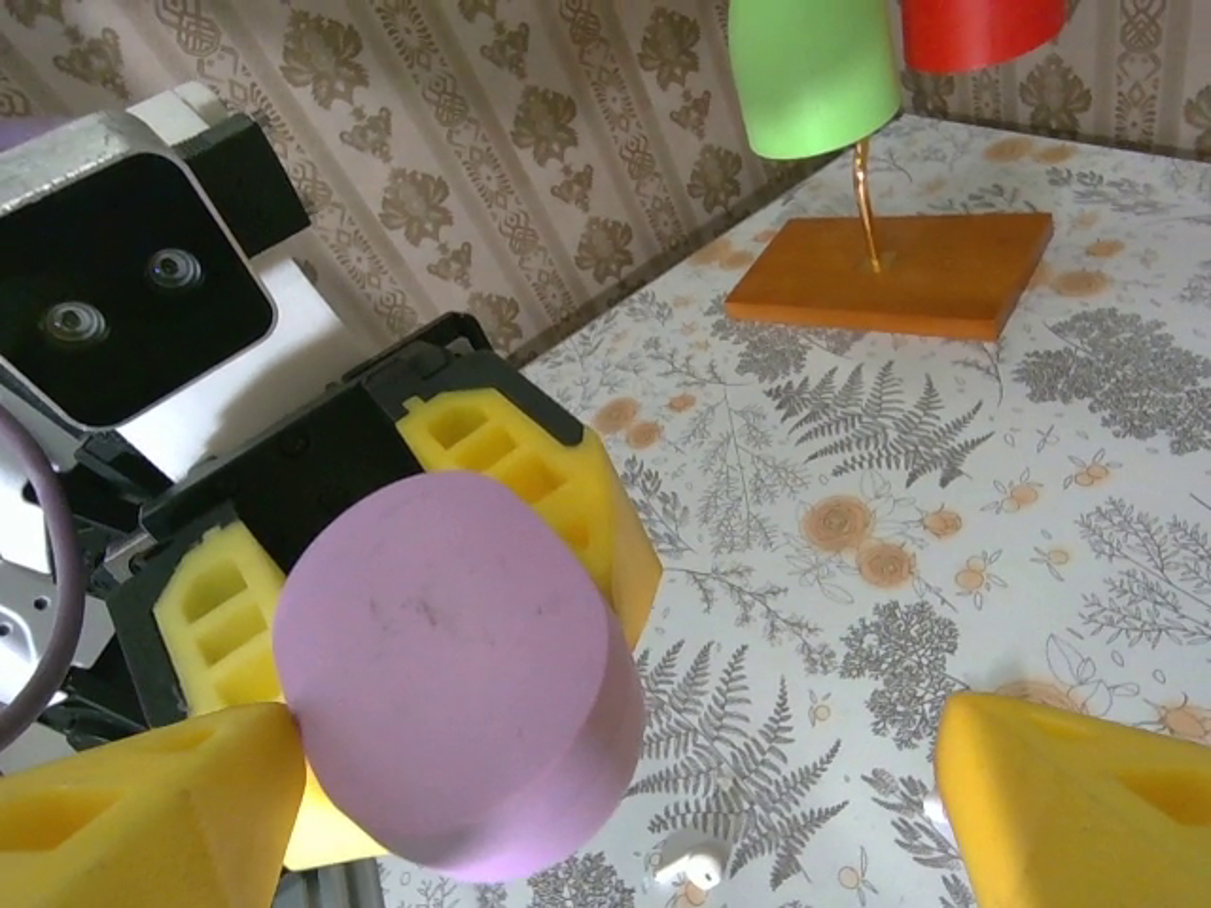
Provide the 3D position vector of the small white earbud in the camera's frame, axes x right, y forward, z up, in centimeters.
(3.6, 32.7, -18.4)
